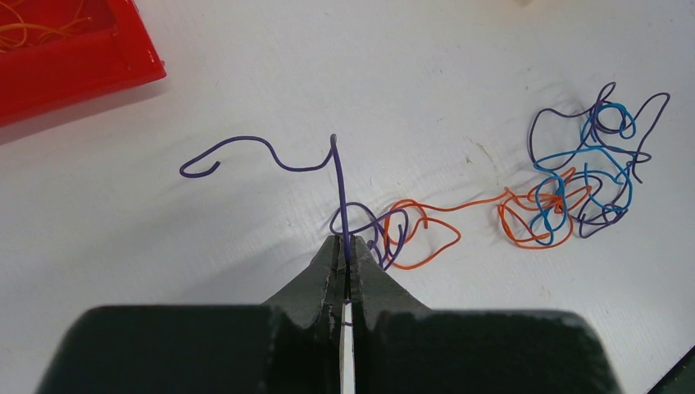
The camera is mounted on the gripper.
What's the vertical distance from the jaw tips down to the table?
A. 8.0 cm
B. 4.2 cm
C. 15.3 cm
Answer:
A. 8.0 cm
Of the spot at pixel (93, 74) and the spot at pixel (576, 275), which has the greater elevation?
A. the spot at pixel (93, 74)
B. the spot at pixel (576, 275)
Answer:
A. the spot at pixel (93, 74)
